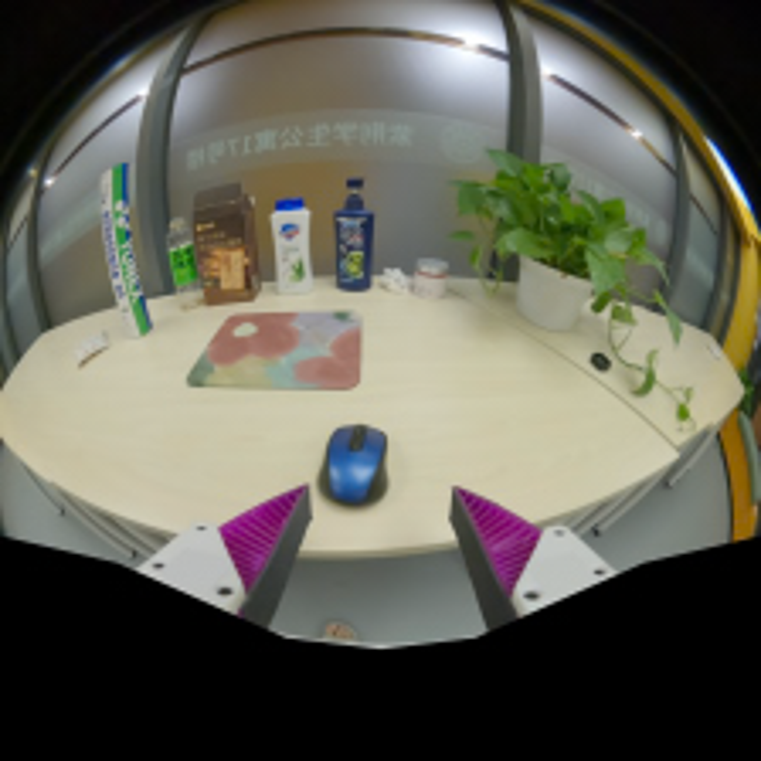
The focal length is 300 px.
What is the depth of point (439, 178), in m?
0.62
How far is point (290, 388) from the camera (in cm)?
36.6
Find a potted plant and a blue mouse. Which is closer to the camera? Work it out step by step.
Potted plant: pixel (575, 246), depth ≈ 38.4 cm
Blue mouse: pixel (351, 470), depth ≈ 24.1 cm
Compare the depths: 24.1 < 38.4
Answer: blue mouse
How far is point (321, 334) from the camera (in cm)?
46.5
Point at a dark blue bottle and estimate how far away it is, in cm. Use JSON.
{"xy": [355, 222], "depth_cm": 50.7}
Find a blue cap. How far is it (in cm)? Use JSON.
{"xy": [287, 205], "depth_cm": 47.2}
